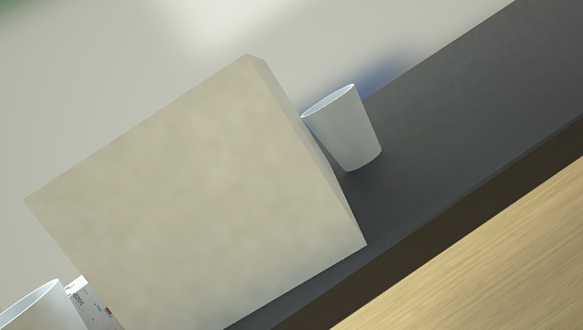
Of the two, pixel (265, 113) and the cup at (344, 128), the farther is the cup at (344, 128).
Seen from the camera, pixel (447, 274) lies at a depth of 1421 mm.
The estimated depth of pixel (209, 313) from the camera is 360 mm.
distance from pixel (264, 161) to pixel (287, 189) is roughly 28 mm
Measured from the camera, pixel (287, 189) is 339 mm away.
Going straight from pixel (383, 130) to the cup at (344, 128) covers 130 mm.
